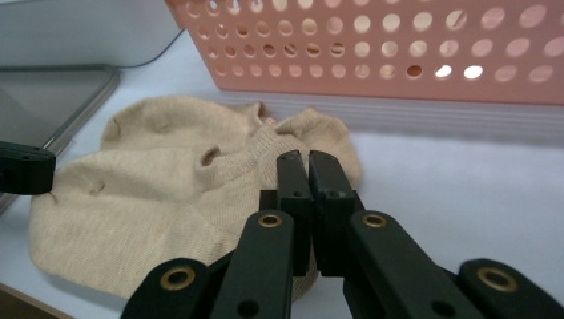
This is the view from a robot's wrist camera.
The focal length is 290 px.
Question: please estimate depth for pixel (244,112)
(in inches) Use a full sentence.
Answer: From the viewpoint of this photo, pixel (244,112) is 7.8in away.

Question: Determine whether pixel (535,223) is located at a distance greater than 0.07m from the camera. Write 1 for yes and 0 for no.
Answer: 1

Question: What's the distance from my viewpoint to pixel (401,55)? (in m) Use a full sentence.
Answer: Pixel (401,55) is at a depth of 0.164m.

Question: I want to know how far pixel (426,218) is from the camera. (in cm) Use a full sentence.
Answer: Along the camera's viewing axis, pixel (426,218) is 13.8cm out.

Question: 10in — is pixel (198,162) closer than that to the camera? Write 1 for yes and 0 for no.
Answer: 1

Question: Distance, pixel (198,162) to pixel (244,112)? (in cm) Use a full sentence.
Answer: Pixel (198,162) and pixel (244,112) are 4.9cm apart.

